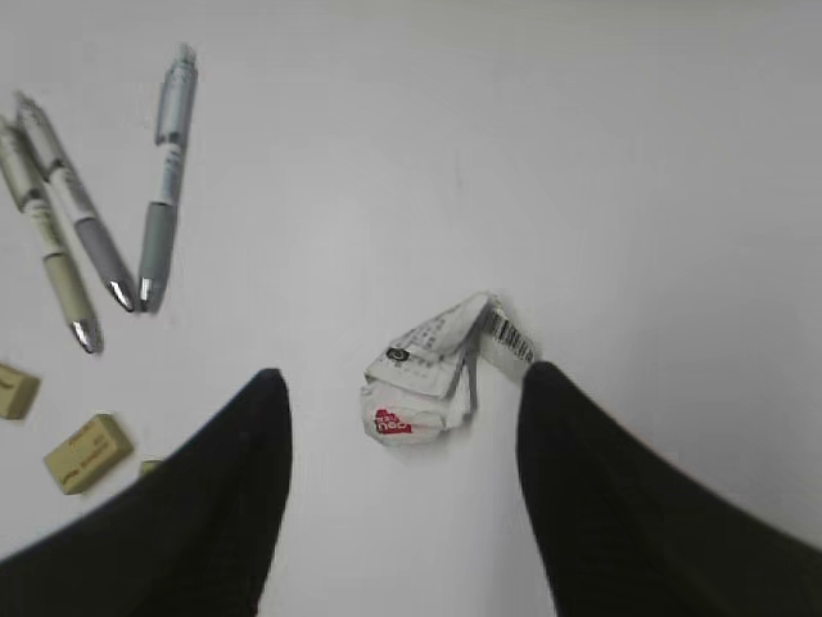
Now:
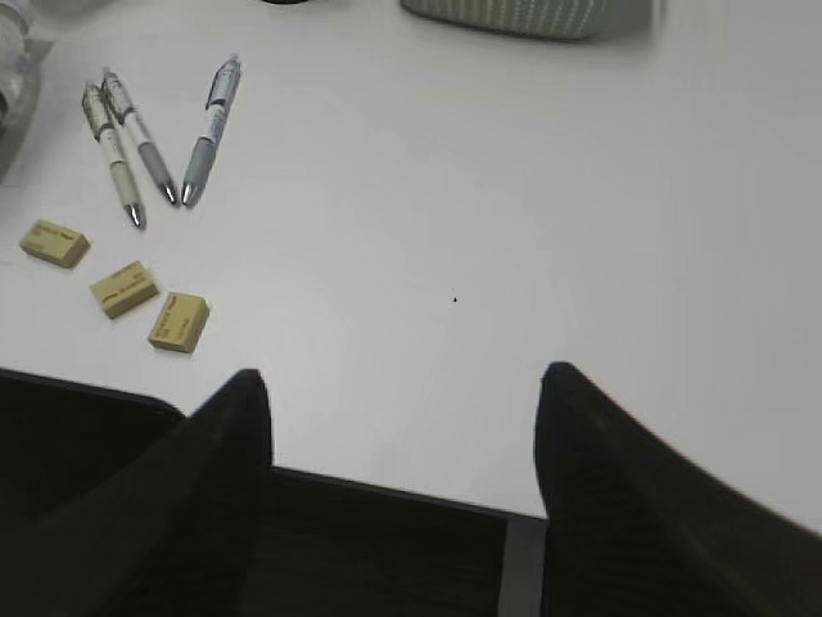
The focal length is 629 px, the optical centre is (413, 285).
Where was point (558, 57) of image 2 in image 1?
out of view
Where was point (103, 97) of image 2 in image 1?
[20, 143]
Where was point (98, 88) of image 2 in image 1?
[12, 128]
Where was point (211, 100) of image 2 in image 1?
[160, 132]
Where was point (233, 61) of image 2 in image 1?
[183, 59]
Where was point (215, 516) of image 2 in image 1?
on the gripper
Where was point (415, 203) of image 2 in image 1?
[454, 285]
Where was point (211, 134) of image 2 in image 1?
[165, 193]
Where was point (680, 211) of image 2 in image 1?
out of view
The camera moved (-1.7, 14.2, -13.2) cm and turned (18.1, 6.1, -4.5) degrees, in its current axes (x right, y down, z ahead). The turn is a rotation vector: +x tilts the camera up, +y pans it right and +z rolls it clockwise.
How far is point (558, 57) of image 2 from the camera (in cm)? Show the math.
Match in image 1: out of view, so can't triangulate
Depth ≈ 47.8 cm
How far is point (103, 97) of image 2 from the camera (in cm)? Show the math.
Match in image 1: (20, 143)
Lens distortion: small
With the camera's turn undone = (20, 143) rotated by (-18.1, -6.1, 4.5) degrees = (-61, 307)
Shift in y = 307 - 97 = 210 px
Pixels from centre = 307 - 285 = 22 px
Depth = (focal length × move down - pixels from centre × move ahead) / shift = (629 × 14.2 - 22 × (-13.2)) / 210 = (8931.8 - (-290.4)) / 210 = 9222.2 / 210 = 43.9 cm
